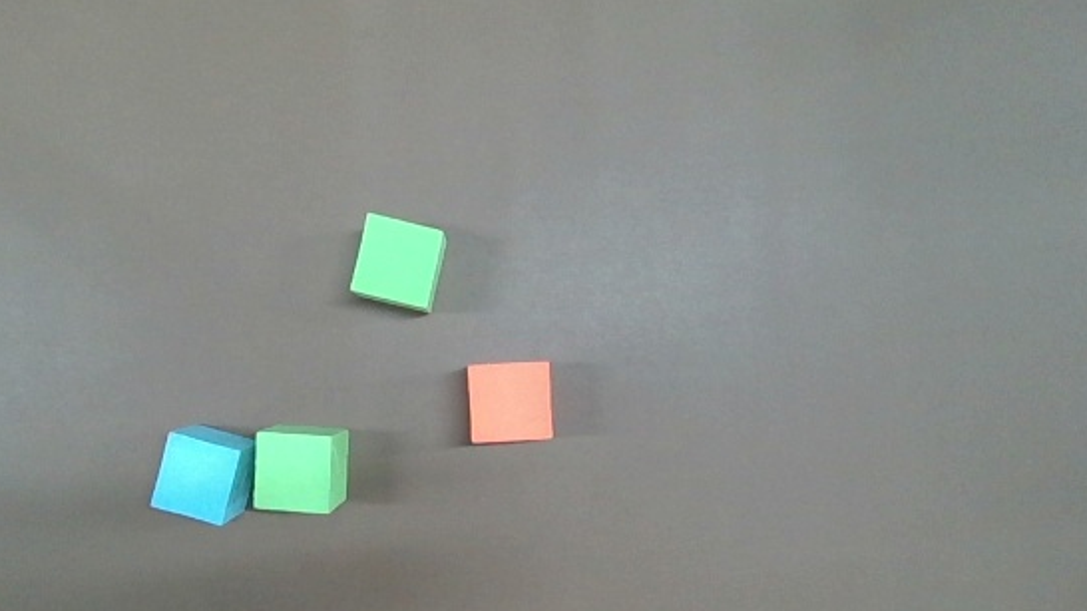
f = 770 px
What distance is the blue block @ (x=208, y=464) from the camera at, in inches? Depth: 23.4 inches.
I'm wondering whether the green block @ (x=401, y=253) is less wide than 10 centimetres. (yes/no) yes
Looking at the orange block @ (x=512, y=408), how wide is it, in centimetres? That'd be about 6.0 centimetres.
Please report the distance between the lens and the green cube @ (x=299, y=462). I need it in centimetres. 59.0 centimetres from the camera.
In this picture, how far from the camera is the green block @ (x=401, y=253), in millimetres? It's 581 millimetres away.
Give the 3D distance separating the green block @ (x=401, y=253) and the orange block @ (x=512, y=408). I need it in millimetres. Roughly 144 millimetres in a straight line.
